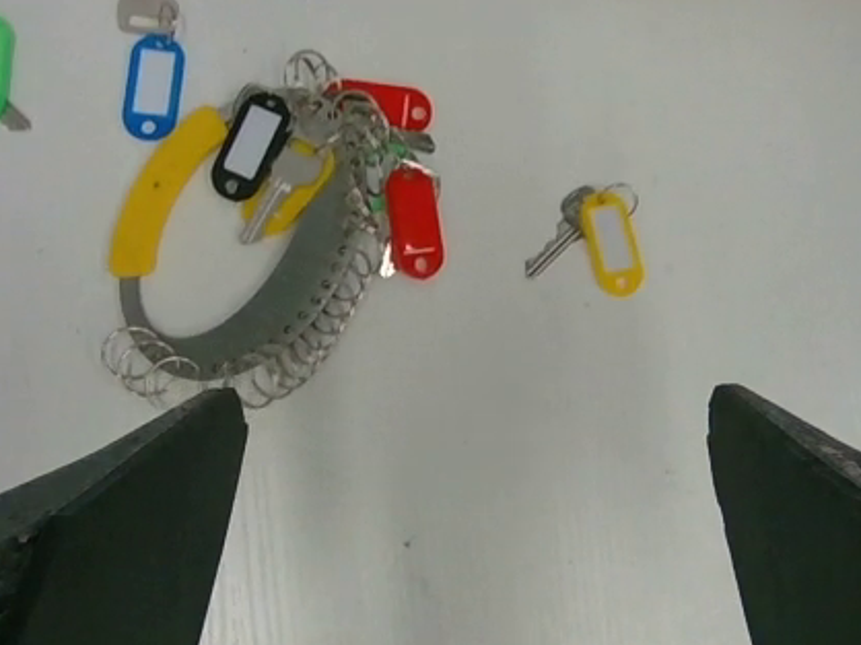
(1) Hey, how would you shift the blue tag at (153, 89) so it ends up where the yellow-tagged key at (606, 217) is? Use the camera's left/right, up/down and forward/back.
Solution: 19.7 centimetres to the right, then 5.2 centimetres down, then 2.4 centimetres forward
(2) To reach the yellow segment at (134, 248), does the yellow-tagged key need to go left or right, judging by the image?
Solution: Left
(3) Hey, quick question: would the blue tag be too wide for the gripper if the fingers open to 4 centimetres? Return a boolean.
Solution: False
